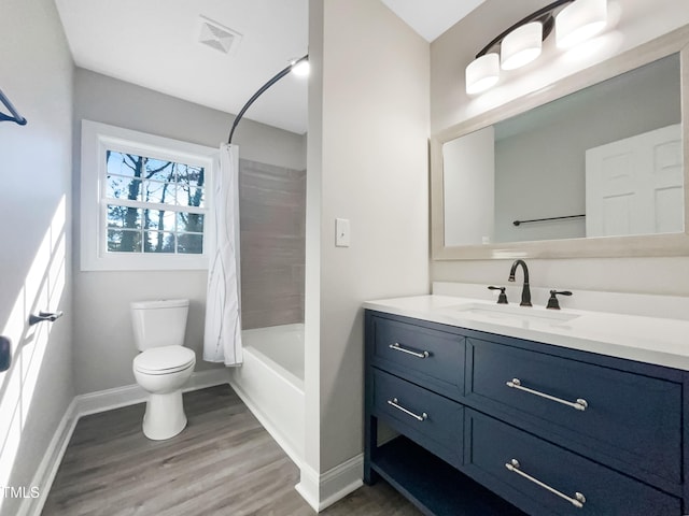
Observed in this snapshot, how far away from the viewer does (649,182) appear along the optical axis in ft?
3.48

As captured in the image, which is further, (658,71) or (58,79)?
(58,79)

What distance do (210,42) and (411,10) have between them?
4.05 feet

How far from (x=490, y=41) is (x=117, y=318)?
9.94ft

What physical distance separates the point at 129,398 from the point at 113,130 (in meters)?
2.03

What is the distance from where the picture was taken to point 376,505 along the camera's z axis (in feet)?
4.18

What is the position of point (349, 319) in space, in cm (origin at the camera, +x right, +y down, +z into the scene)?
(2, 30, 136)

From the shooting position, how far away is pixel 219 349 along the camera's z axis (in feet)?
7.48

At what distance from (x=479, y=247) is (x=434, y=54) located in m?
1.26

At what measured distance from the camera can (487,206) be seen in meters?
1.56

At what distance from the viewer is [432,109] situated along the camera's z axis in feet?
5.86

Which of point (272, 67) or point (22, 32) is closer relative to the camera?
point (22, 32)

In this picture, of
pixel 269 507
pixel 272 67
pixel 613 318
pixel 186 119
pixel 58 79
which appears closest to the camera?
pixel 613 318

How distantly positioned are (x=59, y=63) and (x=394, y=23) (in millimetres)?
1890

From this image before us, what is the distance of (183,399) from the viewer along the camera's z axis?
7.38 feet

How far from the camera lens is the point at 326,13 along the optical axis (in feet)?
4.12

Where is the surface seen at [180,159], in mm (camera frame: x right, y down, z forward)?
(-1439, -863, 2488)

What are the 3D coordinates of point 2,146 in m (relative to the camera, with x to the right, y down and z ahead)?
(-1.14, -0.37, 0.95)

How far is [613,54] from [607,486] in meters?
1.49

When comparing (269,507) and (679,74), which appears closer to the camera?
(679,74)

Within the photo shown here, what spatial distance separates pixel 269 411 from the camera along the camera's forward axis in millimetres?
1858

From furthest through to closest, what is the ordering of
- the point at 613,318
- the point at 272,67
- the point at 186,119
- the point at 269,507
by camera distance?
the point at 186,119 > the point at 272,67 > the point at 269,507 > the point at 613,318

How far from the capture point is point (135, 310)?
207 cm
